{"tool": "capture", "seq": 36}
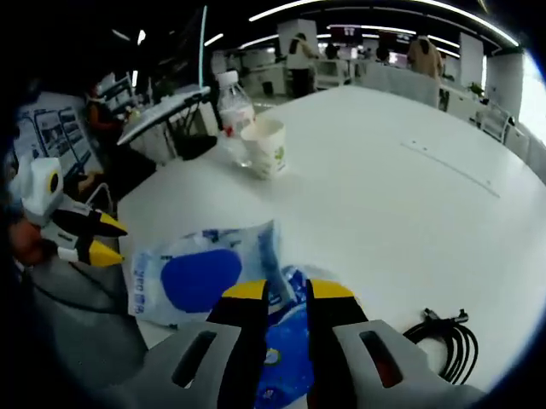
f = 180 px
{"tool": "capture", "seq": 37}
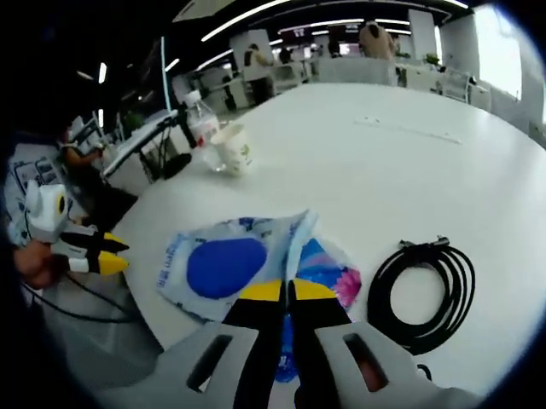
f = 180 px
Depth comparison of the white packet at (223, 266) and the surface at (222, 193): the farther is the surface at (222, 193).
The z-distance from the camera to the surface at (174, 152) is 173 cm.
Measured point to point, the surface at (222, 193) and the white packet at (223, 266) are 15 cm apart.
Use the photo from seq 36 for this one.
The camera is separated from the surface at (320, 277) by 17 cm.
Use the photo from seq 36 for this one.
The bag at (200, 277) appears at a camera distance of 17 cm.
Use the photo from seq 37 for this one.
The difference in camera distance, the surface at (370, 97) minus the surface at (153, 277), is 33 cm.
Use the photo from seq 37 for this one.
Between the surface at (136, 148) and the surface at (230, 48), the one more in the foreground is the surface at (136, 148).
